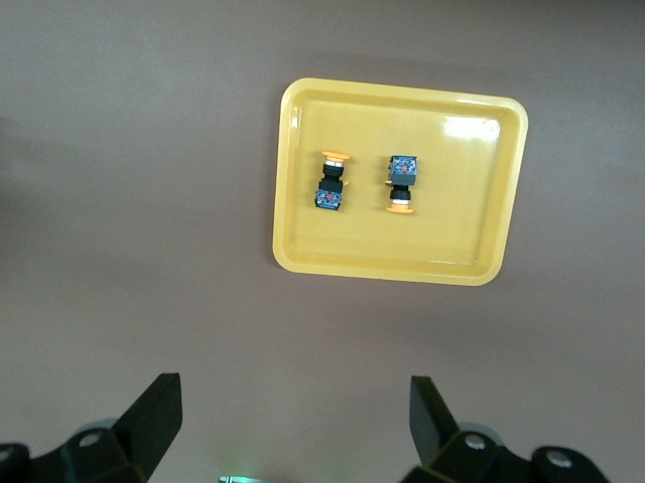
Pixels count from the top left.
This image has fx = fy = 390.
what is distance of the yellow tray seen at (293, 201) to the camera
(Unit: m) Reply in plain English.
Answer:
About 0.566 m.
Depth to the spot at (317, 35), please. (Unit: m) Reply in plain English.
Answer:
I'd say 0.519 m.
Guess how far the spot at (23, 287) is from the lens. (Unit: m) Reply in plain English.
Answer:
0.587 m.
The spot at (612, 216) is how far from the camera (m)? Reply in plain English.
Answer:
Roughly 0.580 m.
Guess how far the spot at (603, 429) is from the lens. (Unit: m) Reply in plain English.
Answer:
Estimated at 0.659 m.
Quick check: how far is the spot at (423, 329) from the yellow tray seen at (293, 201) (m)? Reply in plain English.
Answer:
~0.285 m
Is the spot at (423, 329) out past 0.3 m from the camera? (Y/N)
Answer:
Y
